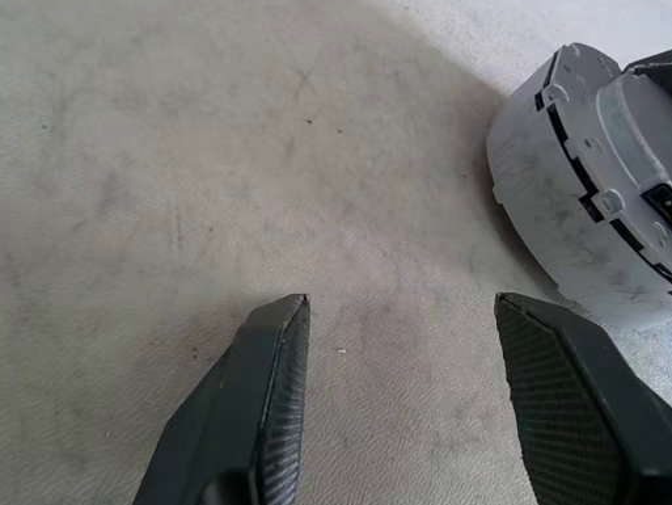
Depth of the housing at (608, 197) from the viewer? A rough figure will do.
12 centimetres
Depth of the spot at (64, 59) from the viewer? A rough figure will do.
10 centimetres
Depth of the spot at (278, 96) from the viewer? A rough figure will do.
13 centimetres
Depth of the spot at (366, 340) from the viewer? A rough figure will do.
11 centimetres
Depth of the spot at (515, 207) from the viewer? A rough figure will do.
14 centimetres
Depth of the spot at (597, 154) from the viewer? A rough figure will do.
13 centimetres
